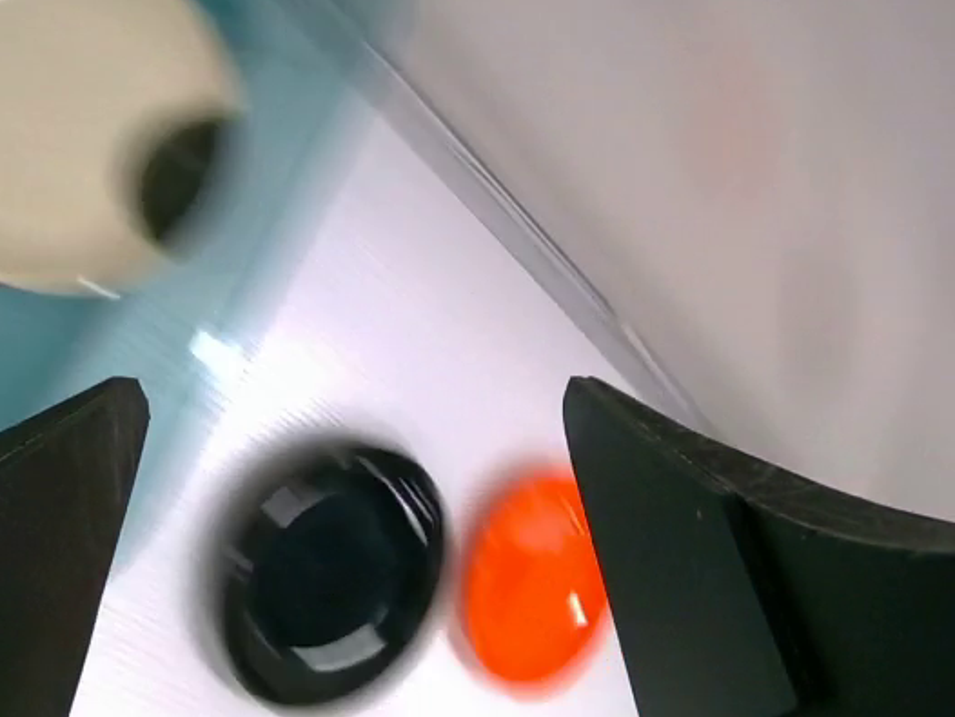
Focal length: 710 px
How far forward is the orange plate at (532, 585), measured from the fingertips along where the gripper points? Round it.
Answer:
8 cm
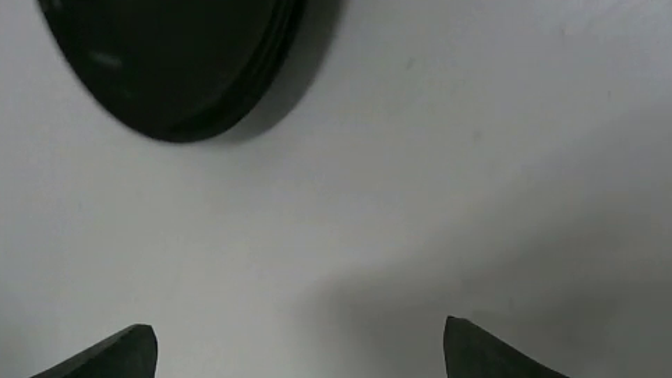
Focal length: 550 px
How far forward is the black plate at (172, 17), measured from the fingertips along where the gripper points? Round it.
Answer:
11 cm
